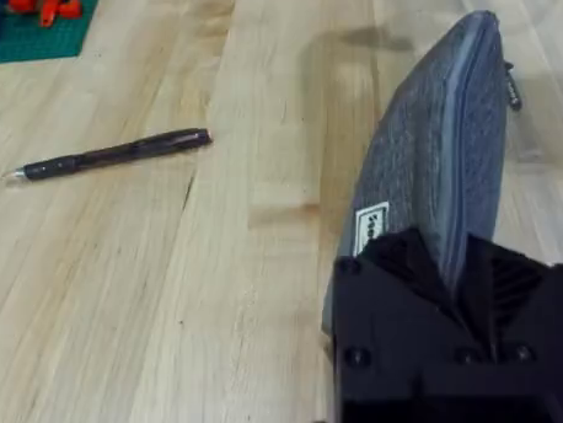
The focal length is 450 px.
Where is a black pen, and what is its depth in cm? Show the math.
Position in the image: (171, 142)
Edge pixels: (13, 178), (209, 134)
Span in pixels = √((209 - 13)² + (178 - 134)²) = 201 px
Physical span ≈ 14.1 cm
Depth = focal length × physical span / span in pixels = 450 × 14.1 / 201 = 31.6 cm
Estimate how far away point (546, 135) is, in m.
0.330
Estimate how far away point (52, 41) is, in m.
0.410
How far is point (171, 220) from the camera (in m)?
0.293
